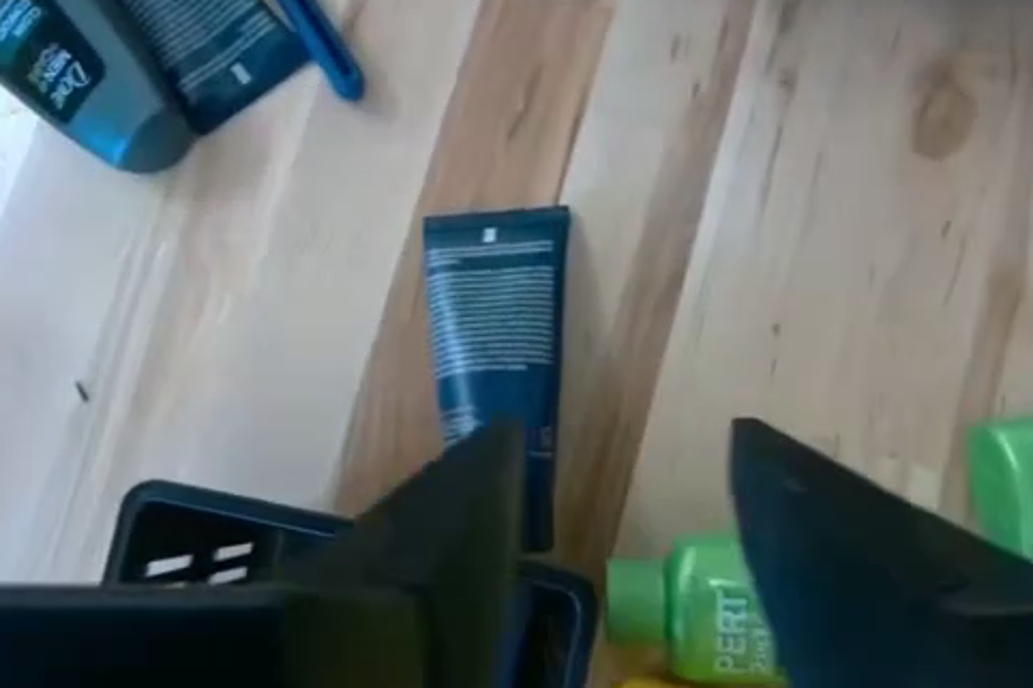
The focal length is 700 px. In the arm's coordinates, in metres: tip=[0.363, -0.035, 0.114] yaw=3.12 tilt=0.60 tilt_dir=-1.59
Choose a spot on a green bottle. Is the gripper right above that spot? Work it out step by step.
Green bottle: at (706, 616)
Going straight down, the gripper lands at: (601, 485)
Gap right in the image ≈ 0.026 m
Gap up in the image ≈ -0.034 m
Image right, in the arm's axes = (cos(yaw), sin(yaw)) = (cos(3.12), sin(3.12)) = (-1.000, 0.022)
Image up, in the arm's axes = (-sin(yaw), cos(yaw)) = (-0.022, -1.000)
Move = gap right × image right + gap up × image up = 0.026 × (-1.000, 0.022) + (-0.034) × (-0.022, -1.000) = (-0.025, 0.035) m
Target = tip + move = (0.363, -0.035) + (-0.025, 0.035) = (0.338, 0.000) m
Distance to move = √((-0.025)² + 0.035²) = 0.043 m
Lined up (within 0.02 m)? 0.043 ≥ 0.02, so no
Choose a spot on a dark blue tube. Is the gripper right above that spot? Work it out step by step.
Dark blue tube: at (493, 344)
Going straight down, the gripper lands at: (601, 485)
Gap right in the image ≈ -0.030 m
Gap up in the image ≈ 0.038 m
Image right, in the arm's axes = (cos(yaw), sin(yaw)) = (cos(3.12), sin(3.12)) = (-1.000, 0.022)
Image up, in the arm's axes = (-sin(yaw), cos(yaw)) = (-0.022, -1.000)
Move = gap right × image right + gap up × image up = -0.030 × (-1.000, 0.022) + 0.038 × (-0.022, -1.000) = (0.029, -0.039) m
Target = tip + move = (0.363, -0.035) + (0.029, -0.039) = (0.392, -0.074) m
Distance to move = √(0.029² + (-0.039)²) = 0.049 m
Lined up (within 0.02 m)? 0.049 ≥ 0.02, so no
